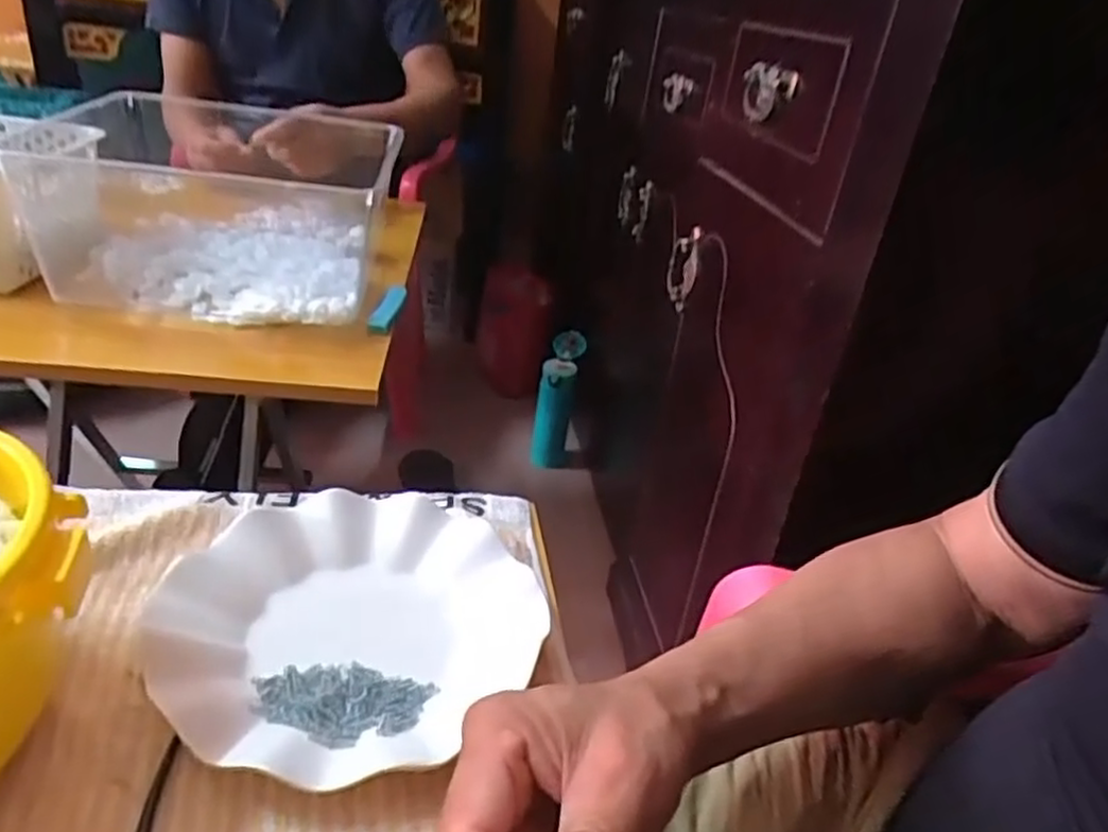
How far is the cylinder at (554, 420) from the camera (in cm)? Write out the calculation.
Endpoints: (559, 359), (546, 468)
True size ≈ 20.7 cm
Size in the image = √((559 − 546)² + (468 − 359)²) = 110 px
Focal length ≈ 750 px
Depth = focal length × true size ÷ size in the image = 750 × 20.7 ÷ 110 = 141.1 cm
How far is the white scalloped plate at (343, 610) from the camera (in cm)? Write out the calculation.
Endpoints: (138, 639), (545, 639)
True size ≈ 20.6 cm
Size in the image = 545 − 138 = 407 px
Depth = focal length × true size ÷ size in the image = 750 × 20.6 ÷ 407 = 38.0 cm
